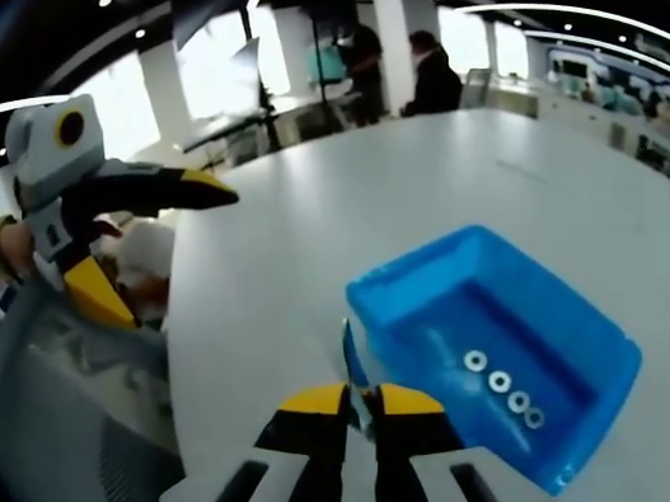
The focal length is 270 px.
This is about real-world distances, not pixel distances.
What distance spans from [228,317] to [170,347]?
0.07 meters

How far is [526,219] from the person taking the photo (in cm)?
27.4

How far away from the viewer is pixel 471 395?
140 millimetres

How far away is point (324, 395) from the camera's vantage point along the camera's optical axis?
0.294 ft

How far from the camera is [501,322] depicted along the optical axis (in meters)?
0.17

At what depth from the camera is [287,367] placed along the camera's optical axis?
0.626 feet

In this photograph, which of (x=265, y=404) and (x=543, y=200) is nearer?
(x=265, y=404)

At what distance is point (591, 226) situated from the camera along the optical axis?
0.765 feet

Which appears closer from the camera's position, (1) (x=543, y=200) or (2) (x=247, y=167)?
(1) (x=543, y=200)

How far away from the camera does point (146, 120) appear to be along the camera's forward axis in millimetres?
2781

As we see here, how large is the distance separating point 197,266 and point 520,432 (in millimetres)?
380

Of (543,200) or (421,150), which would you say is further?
(421,150)

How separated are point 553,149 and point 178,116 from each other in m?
4.06

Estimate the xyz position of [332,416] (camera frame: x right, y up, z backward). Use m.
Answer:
(-0.002, -0.052, -0.074)

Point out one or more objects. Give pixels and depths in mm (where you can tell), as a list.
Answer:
- thin tweezers [351,361]
- container [407,295]: 193 mm
- washers [504,383]: 137 mm

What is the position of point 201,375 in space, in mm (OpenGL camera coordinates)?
(-117, -105, -194)

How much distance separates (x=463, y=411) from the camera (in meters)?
0.13

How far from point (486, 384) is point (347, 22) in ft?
6.55
